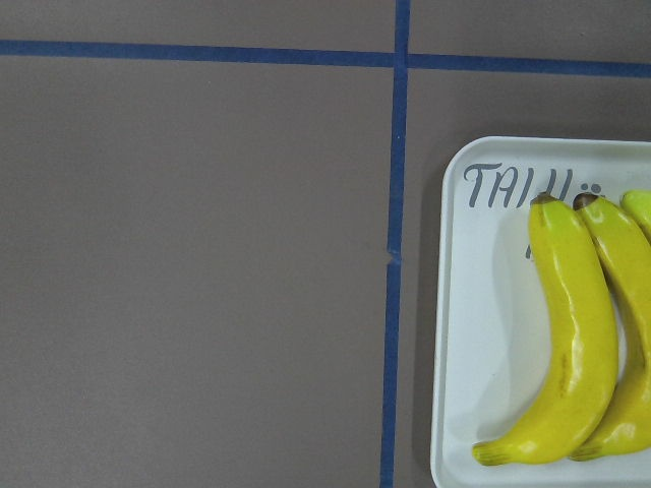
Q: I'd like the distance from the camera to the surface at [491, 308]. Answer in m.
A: roughly 0.345 meters
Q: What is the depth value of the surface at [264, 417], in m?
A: roughly 0.345 meters
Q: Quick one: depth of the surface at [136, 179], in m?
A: roughly 0.326 meters
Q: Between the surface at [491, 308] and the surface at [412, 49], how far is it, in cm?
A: roughly 19.2 centimeters
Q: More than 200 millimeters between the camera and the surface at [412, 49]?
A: yes
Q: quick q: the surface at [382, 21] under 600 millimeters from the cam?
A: yes
